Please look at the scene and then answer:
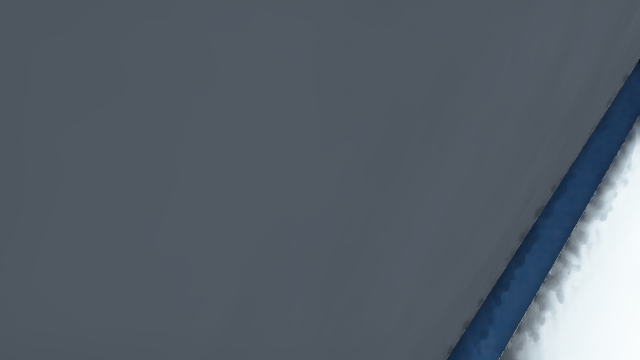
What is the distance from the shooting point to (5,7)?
0.080 meters

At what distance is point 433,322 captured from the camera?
0.799 m

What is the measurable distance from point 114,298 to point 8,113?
0.227ft

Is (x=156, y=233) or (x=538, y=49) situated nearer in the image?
(x=156, y=233)

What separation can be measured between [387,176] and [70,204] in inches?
7.57

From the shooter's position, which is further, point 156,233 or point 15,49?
point 156,233

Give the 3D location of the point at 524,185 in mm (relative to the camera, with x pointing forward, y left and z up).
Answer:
(918, -428, -12)

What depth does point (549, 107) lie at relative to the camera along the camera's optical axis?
67.2 centimetres

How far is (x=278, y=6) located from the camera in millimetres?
132

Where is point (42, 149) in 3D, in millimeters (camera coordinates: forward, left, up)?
(97, 61, 7)

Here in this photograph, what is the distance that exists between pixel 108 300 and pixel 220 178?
0.051 meters

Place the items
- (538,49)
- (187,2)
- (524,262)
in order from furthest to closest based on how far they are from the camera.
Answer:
(524,262)
(538,49)
(187,2)

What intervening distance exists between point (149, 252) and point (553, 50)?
501 mm

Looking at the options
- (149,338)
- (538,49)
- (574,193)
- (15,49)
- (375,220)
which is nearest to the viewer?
(15,49)

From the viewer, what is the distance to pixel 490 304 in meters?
1.739

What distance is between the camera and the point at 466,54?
0.278m

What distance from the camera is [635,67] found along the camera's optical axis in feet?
8.556

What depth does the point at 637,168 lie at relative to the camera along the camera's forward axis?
2.418 ft

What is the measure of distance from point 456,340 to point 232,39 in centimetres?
166.7

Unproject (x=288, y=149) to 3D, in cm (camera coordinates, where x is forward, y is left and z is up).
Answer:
(17.2, 1.2, 1.2)

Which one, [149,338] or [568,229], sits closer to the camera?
[149,338]

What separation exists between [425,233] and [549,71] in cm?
27.7

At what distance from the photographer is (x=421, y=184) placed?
0.335m
